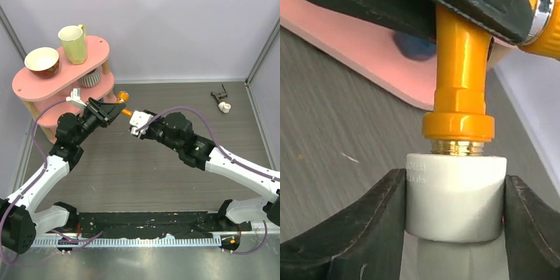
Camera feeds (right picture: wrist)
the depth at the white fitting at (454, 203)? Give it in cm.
13.0 cm
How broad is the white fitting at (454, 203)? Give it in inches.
1.4 in
